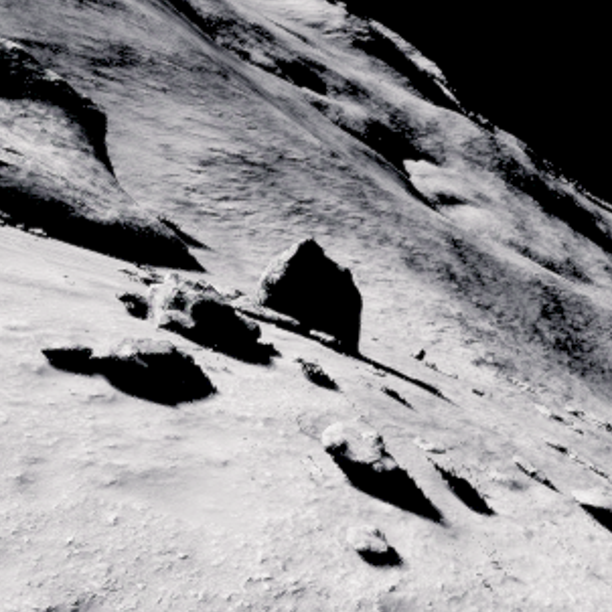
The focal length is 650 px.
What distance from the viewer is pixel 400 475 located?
9.70 metres

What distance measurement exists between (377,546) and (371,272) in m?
44.9

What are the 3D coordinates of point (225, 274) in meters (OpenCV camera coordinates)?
(-4.05, -1.36, 34.05)

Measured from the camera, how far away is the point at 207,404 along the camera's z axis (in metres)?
10.1

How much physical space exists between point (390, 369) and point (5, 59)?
32.5 metres

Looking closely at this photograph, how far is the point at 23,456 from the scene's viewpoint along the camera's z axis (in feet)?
24.3

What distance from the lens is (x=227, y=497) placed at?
7.79 meters

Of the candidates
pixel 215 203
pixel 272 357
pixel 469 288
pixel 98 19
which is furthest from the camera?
pixel 98 19

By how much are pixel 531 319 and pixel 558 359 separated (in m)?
9.84

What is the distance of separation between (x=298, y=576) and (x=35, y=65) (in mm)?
41574

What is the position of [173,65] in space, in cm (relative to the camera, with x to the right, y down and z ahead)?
(-1535, -2712, 8208)

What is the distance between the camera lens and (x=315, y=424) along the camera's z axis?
1049cm

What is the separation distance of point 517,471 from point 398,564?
5.82 meters

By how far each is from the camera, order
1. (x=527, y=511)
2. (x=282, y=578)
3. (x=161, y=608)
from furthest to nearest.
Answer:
(x=527, y=511) > (x=282, y=578) > (x=161, y=608)

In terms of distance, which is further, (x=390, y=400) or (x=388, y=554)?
(x=390, y=400)

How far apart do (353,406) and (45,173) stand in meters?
20.7

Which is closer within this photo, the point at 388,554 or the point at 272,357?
the point at 388,554

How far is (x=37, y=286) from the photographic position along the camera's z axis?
13039 millimetres

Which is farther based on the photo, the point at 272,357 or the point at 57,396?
the point at 272,357

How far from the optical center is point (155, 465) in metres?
8.02

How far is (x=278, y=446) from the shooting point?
9398 mm

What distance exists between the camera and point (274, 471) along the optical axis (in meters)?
8.70

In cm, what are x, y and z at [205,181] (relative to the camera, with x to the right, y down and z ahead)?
(-806, -962, 5537)
